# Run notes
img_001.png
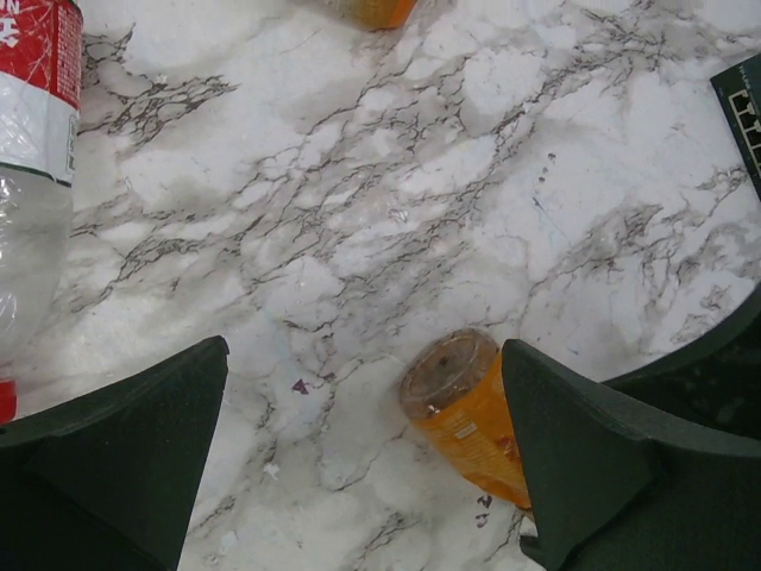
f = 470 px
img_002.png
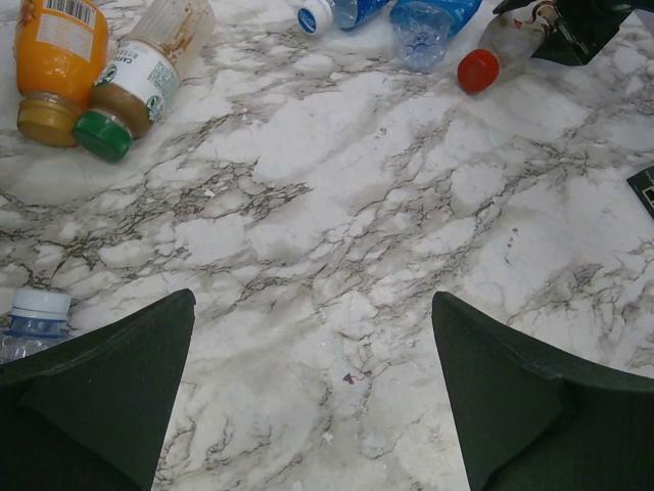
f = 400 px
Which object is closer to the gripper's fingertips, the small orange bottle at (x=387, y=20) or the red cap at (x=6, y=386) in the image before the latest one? the red cap
